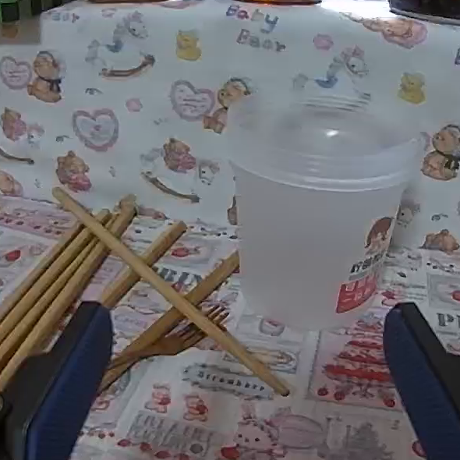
> Can you confirm whether the translucent plastic cup is wider than 6 inches?
no
> Does the translucent plastic cup have to move left or right to be centred horizontally in the picture?
left
